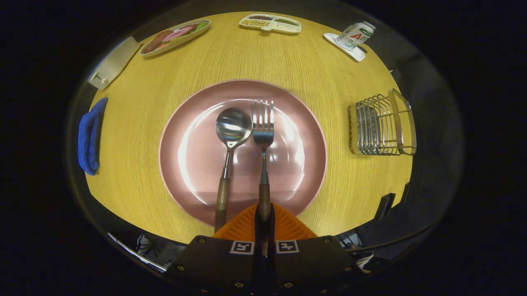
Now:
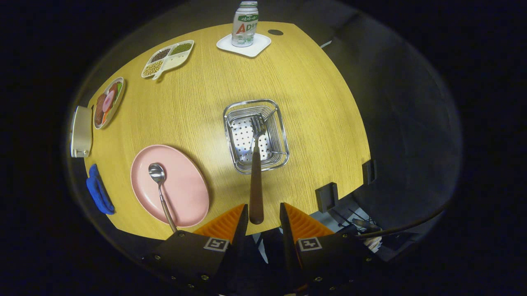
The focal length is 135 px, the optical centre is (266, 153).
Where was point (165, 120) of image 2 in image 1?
[269, 68]
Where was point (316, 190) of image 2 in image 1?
[383, 197]
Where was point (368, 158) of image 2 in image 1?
[408, 179]
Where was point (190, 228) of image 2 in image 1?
hidden
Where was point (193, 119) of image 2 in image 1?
[311, 84]
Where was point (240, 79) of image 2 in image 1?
[352, 73]
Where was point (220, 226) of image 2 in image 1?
on the gripper
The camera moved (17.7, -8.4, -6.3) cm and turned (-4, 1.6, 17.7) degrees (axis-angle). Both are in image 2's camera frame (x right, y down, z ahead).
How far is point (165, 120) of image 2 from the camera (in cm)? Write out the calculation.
In image 1: (269, 68)
Lens distortion: too large to triangulate
Depth ≈ 23.5 cm
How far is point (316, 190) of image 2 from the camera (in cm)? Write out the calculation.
In image 1: (383, 197)
Lens distortion: too large to triangulate
Depth ≈ 29.0 cm
